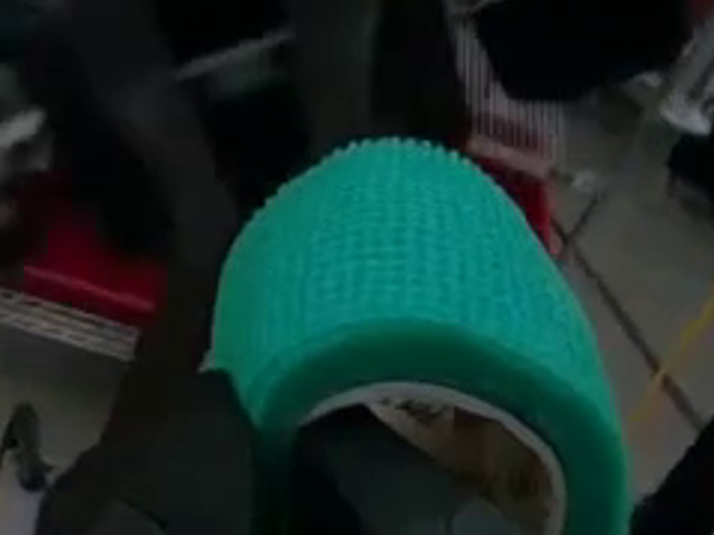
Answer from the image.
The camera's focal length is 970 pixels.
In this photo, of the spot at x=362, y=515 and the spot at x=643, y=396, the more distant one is the spot at x=643, y=396.
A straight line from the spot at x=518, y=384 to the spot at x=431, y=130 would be 114 mm long.
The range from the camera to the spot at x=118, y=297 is 2035 mm.
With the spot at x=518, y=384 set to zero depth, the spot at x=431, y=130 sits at 107 mm.
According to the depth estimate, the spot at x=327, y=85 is 175 mm from the camera.
